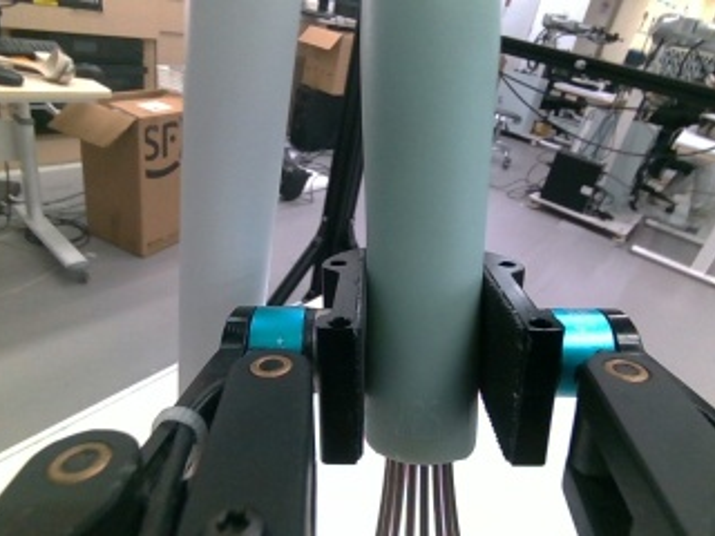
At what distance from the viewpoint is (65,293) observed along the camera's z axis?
1.585 meters

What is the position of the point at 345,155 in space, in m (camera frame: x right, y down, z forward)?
(-0.037, -0.355, 1.527)

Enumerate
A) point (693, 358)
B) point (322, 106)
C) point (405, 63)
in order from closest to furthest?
point (405, 63)
point (693, 358)
point (322, 106)

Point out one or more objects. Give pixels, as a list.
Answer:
- wires (423, 503)

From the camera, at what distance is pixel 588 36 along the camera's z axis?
12.387ft

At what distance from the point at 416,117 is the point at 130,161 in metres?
1.827

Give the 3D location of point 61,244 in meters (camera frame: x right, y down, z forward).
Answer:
(-1.028, -0.082, 1.707)

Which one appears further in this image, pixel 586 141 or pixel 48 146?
pixel 586 141

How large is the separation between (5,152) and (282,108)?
6.533 feet

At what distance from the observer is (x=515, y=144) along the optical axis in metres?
5.210

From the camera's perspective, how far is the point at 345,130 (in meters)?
1.502

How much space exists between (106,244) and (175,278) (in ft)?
1.102

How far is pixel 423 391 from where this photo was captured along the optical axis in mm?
86

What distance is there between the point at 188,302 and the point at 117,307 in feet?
5.450

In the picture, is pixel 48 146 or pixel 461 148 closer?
pixel 461 148

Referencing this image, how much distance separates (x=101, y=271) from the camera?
1.734 metres

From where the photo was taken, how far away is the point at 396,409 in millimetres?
88

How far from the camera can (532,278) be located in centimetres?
244.6
